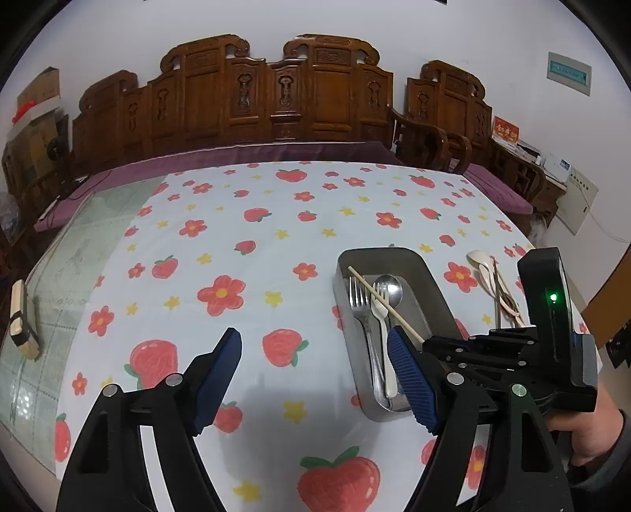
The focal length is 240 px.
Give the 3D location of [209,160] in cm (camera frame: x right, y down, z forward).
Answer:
(-48.5, -49.3, 95.7)

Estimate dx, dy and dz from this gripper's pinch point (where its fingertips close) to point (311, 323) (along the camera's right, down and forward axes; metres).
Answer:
(-0.005, 0.034, 0.166)

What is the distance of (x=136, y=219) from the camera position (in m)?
0.440

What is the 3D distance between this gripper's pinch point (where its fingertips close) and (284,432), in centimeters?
15.1

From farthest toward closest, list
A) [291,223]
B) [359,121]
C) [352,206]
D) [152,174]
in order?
[359,121] → [152,174] → [352,206] → [291,223]

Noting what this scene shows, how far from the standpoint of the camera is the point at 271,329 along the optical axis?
11.28 inches

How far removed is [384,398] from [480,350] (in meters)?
0.112

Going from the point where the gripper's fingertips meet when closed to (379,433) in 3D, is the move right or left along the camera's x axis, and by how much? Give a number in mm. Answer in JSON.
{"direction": "right", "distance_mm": 67}

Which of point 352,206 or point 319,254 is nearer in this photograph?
point 319,254

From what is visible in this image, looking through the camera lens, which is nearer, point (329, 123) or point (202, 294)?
point (202, 294)

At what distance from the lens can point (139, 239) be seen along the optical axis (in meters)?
0.392

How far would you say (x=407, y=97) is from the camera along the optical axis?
3.579ft

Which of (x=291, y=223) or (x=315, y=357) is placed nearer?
(x=315, y=357)

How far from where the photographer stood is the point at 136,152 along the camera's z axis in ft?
3.372

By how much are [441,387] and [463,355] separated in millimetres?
126

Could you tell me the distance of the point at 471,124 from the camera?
3.790 feet

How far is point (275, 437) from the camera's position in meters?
0.196

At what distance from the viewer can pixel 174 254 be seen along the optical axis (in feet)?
1.203

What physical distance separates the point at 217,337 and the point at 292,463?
0.559 feet

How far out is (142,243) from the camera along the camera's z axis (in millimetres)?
384

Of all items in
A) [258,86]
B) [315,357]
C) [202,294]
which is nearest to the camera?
[315,357]

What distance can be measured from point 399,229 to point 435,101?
1.276 meters

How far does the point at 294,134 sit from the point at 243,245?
1.015 m

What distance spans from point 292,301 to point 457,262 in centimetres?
30.7

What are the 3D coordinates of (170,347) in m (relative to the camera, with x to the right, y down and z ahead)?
(-0.181, 0.099, 0.253)

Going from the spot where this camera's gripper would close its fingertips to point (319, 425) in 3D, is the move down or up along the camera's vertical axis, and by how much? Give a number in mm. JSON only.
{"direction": "down", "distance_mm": 125}

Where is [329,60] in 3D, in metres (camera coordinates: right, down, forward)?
(0.078, -1.108, 0.942)
